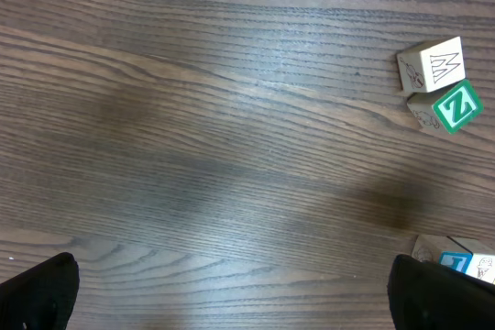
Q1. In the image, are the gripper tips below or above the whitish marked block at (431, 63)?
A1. Below.

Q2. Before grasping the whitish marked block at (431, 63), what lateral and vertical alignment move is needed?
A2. Right 14.2 cm, then up 4.5 cm.

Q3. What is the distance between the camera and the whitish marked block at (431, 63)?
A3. 20.6 cm.

